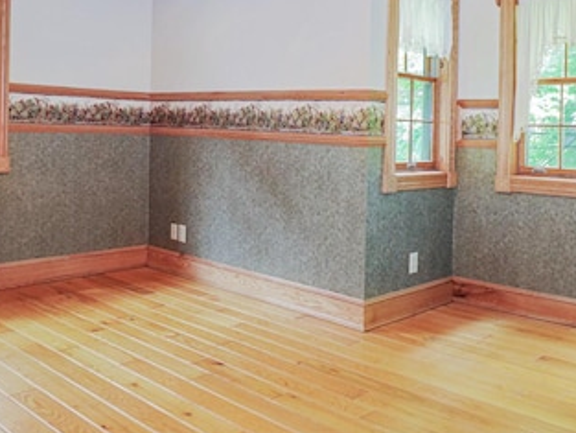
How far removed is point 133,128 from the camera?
534 centimetres

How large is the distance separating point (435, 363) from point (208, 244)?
2.09 meters

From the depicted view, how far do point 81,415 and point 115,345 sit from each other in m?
0.84

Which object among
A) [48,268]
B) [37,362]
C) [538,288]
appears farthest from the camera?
[48,268]

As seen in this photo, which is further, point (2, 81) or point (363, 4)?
point (2, 81)

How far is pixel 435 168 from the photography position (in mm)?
4506

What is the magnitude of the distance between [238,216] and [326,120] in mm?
1042

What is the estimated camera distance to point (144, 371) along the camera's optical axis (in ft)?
10.9

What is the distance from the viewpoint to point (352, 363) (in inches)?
134

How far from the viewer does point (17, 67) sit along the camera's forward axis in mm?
4664

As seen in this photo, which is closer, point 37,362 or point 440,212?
point 37,362

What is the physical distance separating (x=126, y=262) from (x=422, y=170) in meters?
2.44

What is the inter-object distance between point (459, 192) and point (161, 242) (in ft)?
7.66

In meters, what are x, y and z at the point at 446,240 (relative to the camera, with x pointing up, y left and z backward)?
(-0.16, -1.08, -4.53)

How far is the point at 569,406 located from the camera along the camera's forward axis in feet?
9.43

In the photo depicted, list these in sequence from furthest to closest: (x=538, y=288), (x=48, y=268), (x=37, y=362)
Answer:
(x=48, y=268) > (x=538, y=288) > (x=37, y=362)

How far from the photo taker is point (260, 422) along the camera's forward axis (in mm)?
2771

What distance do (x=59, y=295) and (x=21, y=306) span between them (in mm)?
300

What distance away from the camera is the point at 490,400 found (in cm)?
295

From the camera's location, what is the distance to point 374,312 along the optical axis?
4003 millimetres

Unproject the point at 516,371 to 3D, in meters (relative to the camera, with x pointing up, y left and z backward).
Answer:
(-0.75, -1.12, -3.28)

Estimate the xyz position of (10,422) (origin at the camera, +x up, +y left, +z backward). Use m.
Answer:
(-0.78, 1.05, -2.80)

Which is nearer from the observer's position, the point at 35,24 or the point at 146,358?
the point at 146,358
